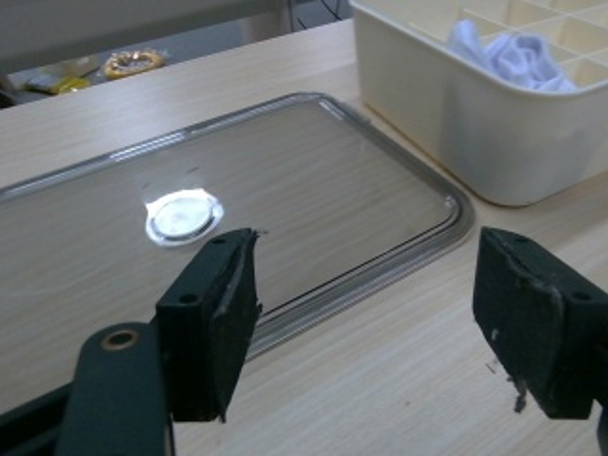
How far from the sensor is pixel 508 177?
0.698 feet

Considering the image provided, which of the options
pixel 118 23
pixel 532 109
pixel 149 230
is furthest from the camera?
pixel 118 23

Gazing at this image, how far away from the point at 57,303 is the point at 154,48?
2.249 metres

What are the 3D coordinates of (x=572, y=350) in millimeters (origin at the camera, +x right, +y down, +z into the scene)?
(45, 20, 65)

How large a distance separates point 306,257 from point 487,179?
109mm

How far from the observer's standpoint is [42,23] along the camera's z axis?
1.602 meters

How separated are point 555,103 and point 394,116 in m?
0.126

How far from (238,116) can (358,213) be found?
5.94 inches

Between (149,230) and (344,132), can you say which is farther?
(344,132)

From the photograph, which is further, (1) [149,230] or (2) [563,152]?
(1) [149,230]

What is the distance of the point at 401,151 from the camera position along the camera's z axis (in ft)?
0.915

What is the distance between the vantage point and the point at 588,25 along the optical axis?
29.8 cm

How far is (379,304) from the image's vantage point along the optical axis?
19.1 cm

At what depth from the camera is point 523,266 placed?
0.251 ft

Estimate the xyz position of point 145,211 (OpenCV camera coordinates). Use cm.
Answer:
(-9.4, -1.0, 25.3)

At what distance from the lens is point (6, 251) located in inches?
9.10

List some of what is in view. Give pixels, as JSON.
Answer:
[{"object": "clear lid", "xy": [312, 190]}]

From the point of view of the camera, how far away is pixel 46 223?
24.8 centimetres
